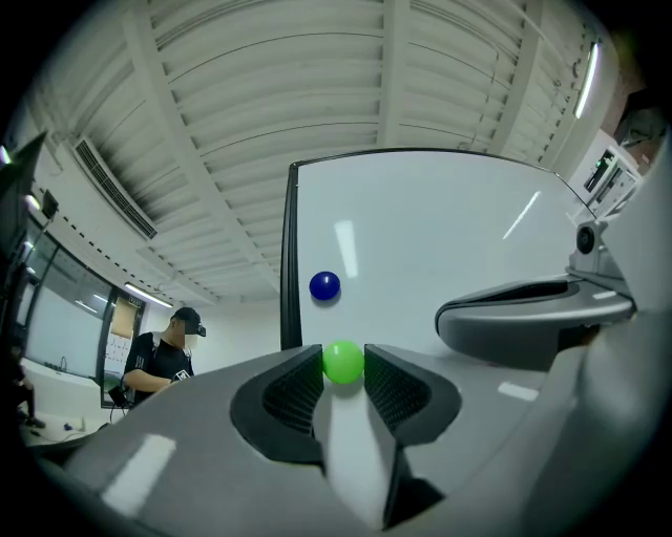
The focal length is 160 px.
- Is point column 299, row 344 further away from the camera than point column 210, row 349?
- no
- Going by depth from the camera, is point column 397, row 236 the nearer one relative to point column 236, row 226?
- yes
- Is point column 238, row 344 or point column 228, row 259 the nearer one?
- point column 228, row 259
